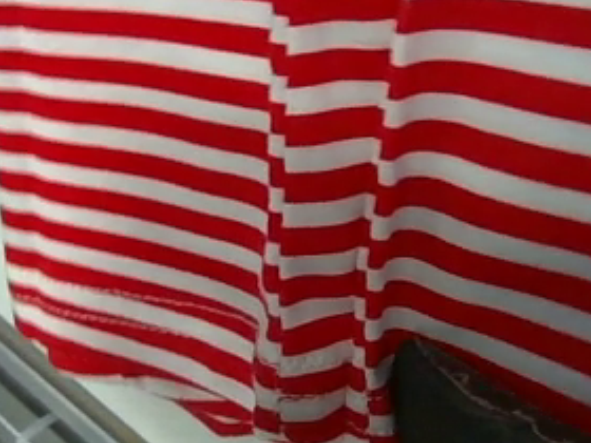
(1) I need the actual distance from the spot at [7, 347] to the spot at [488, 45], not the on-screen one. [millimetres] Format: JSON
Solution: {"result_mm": 201}
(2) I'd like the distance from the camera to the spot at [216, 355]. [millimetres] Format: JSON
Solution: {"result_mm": 178}
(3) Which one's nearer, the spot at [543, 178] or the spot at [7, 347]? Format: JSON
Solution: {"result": "spot at [543, 178]"}
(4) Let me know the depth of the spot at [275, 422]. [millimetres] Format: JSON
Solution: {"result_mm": 164}
